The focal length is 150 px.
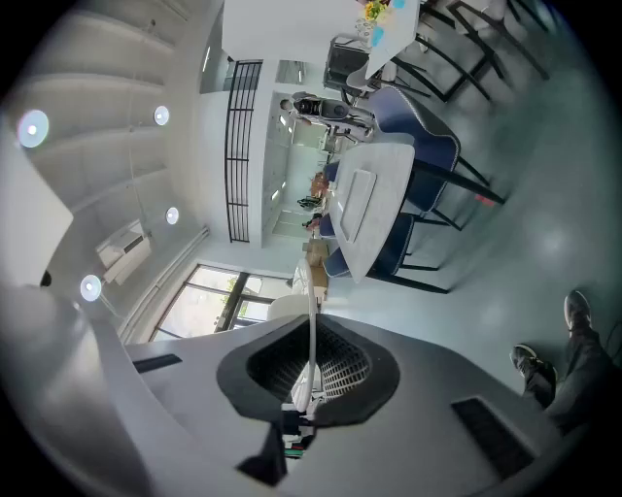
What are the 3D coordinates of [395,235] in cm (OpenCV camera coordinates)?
(51.0, -4.2, 84.2)

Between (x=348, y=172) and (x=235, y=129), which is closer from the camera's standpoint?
(x=348, y=172)

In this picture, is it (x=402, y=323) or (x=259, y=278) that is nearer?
(x=402, y=323)

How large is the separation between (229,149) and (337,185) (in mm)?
4252

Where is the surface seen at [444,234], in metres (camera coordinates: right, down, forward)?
(0.943, -0.056, 0.846)

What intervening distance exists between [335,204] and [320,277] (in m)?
2.994

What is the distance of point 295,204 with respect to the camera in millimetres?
7102

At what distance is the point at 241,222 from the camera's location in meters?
5.020

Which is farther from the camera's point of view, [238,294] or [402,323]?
[238,294]

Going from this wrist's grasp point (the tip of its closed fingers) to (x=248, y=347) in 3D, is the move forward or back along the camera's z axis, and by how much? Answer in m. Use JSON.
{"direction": "back", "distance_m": 0.046}

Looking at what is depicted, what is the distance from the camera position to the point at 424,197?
0.616 m

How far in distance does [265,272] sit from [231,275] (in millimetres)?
1184

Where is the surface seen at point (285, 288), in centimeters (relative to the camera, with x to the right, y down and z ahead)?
(-87.5, 149.7, 457.0)

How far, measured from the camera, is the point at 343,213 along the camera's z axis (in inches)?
37.72

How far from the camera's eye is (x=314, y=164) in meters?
6.120

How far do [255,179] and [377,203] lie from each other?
4.505m

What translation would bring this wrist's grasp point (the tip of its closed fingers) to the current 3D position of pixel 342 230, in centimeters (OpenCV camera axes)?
(19.8, -12.8, 81.4)

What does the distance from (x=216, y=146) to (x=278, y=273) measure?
449.3 cm

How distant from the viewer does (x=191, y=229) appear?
4.835 meters

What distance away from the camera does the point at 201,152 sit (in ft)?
11.750

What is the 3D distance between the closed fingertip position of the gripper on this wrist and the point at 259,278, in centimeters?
504.2

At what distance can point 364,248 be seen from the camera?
0.637 meters

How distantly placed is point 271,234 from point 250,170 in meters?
2.748

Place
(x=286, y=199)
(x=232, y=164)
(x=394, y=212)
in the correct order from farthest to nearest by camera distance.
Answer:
(x=286, y=199), (x=232, y=164), (x=394, y=212)

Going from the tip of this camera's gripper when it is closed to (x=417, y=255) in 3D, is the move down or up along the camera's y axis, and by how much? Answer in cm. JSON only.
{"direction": "down", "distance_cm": 6.2}

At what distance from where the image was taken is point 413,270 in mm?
1112

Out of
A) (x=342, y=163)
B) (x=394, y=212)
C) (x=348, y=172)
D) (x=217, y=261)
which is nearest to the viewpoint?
(x=394, y=212)
